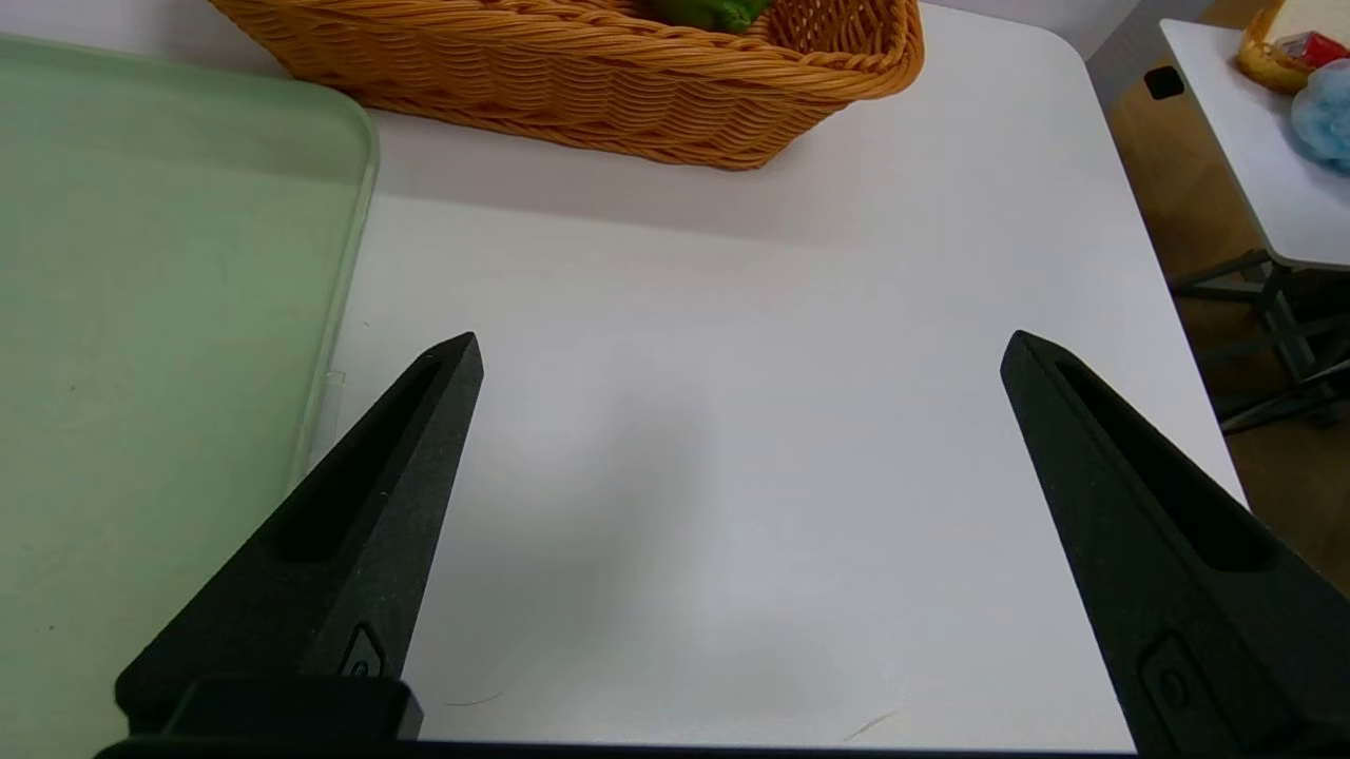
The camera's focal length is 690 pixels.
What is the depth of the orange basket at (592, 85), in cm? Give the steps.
Real span ≈ 24.5 cm
Opposite edges: (324, 84), (910, 84)
Span in pixels = 910 - 324 = 586 px
Depth = focal length * real span / span in pixels = 690 * 24.5 / 586 = 28.8 cm
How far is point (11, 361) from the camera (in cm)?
23.0
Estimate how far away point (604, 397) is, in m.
0.273
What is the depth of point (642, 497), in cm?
25.8
